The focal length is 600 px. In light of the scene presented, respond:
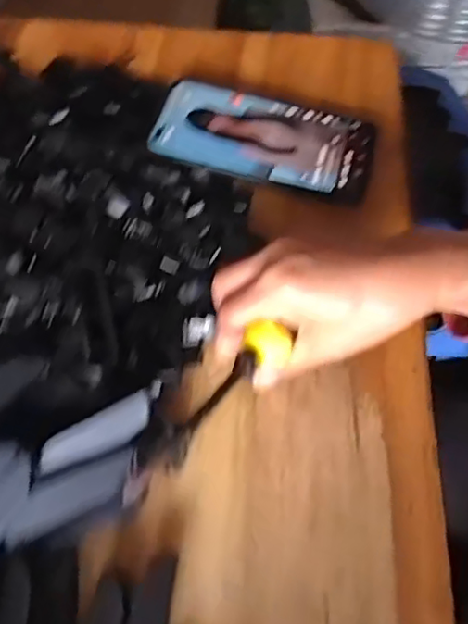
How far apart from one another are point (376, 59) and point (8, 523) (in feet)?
1.39

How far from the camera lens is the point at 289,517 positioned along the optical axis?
0.33 m

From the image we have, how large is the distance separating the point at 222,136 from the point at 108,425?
22.6 centimetres

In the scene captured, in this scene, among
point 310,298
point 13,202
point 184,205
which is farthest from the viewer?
point 184,205

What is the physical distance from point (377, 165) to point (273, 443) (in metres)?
0.20

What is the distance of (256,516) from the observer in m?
0.33

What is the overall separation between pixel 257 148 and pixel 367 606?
0.942 ft

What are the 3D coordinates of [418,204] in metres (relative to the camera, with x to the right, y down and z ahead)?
(0.228, -0.138, 0.725)

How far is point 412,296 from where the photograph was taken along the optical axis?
0.995 feet

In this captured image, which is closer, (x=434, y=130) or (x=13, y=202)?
(x=13, y=202)

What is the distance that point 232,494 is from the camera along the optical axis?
33.6 cm

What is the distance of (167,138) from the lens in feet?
1.40

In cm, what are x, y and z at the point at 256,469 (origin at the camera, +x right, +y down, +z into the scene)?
(1.2, 8.3, 34.3)

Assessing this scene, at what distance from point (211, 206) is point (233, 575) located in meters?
0.22

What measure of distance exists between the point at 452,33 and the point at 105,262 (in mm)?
719

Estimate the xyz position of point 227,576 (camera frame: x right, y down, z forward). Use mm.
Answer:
(-3, 127, 318)

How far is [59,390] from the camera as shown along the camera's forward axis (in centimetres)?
32.3

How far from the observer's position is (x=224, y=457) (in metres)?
0.34

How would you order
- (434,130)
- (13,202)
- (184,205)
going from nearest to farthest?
(13,202), (184,205), (434,130)

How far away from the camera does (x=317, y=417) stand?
354 mm

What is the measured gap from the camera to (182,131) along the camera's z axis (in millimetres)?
429

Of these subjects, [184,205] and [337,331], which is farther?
[184,205]

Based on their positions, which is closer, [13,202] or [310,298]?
[310,298]
